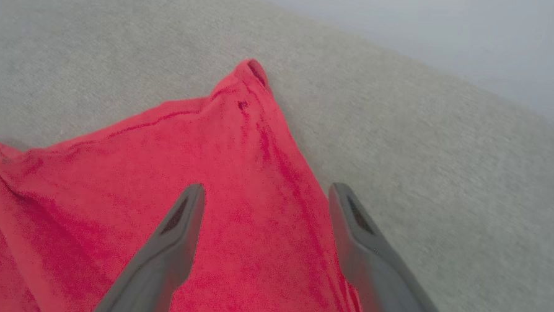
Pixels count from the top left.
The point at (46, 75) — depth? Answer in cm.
approximately 26.2 centimetres

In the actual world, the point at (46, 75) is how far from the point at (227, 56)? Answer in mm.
approximately 168 millimetres

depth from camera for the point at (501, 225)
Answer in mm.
approximately 212 millimetres

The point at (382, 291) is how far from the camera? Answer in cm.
approximately 7.1 centimetres

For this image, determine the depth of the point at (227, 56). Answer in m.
approximately 0.269 metres

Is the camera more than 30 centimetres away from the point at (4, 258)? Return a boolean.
false

